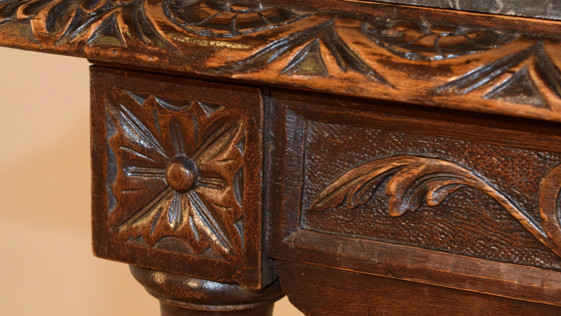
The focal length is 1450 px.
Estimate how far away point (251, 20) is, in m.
0.558
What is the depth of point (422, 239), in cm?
56.6
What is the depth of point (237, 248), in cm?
59.1
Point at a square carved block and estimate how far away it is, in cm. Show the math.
Position in the image: (177, 174)
Edges: (129, 71), (227, 281)
Size in pixels = √((227 - 129)² + (281 - 71)²) = 232 px
Physical size ≈ 9.5 cm
Distance = focal length × physical size / size in pixels = 1450 × 9.5 / 232 = 59.4 cm
